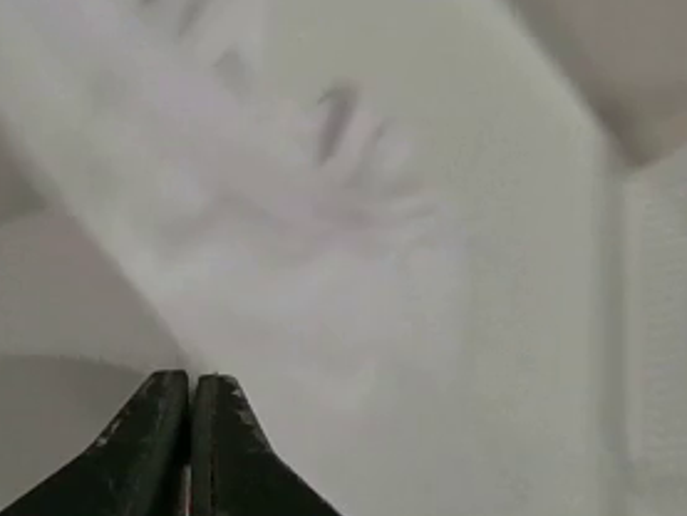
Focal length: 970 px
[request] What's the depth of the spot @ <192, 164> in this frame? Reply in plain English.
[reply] That's 15.2 inches.
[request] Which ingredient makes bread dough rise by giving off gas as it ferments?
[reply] Yeast
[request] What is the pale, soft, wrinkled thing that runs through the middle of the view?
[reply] It looks like a piece of white or pale cloth.
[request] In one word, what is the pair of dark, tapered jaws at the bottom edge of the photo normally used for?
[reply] Gripping
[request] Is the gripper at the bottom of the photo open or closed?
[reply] The gripper looks closed, with its two jaws together or nearly so.
